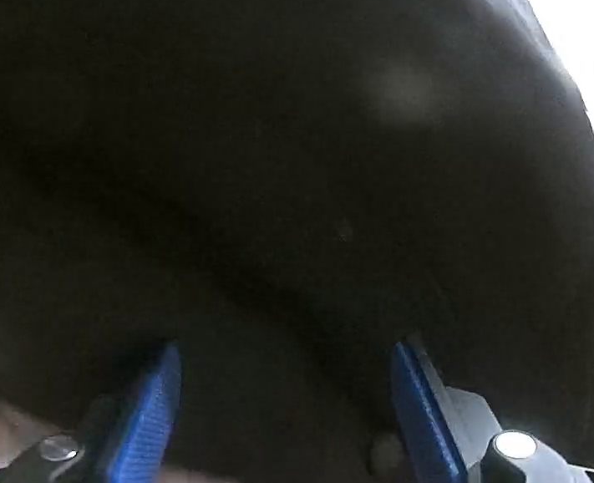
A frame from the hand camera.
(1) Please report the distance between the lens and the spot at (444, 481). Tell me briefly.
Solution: Its depth is about 85mm.
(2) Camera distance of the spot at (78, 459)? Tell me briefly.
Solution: I'd estimate 76mm.
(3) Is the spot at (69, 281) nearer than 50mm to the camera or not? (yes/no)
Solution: no
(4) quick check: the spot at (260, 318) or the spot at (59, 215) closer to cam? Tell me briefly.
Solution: Pretty sure it's the spot at (59, 215).
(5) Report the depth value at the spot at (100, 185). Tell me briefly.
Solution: Close to 113mm.
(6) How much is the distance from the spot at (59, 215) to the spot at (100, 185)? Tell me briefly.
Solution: Best guess: 12mm.
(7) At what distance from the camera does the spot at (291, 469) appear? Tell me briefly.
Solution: Roughly 145mm.
